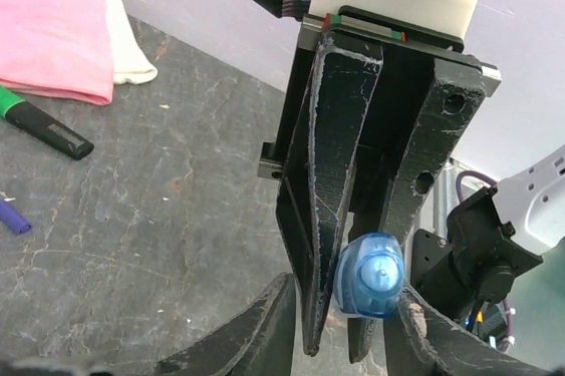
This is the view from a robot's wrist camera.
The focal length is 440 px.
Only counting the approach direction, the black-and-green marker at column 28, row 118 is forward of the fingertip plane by 0.25 metres.
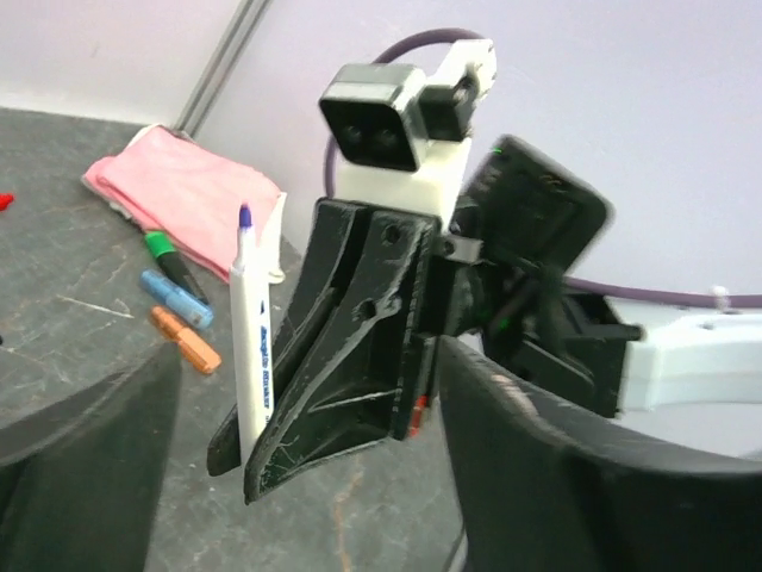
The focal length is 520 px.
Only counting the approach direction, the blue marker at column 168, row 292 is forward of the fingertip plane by 0.25 metres.
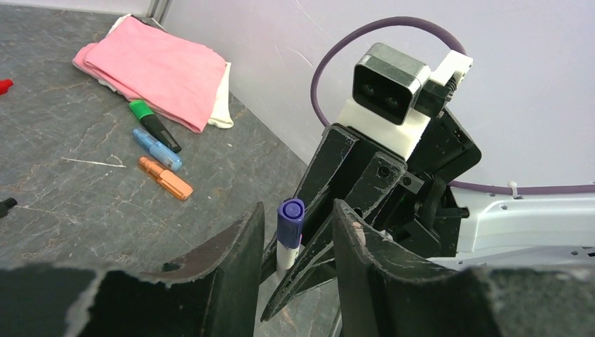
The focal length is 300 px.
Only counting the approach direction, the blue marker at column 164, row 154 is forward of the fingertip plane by 0.22 metres.
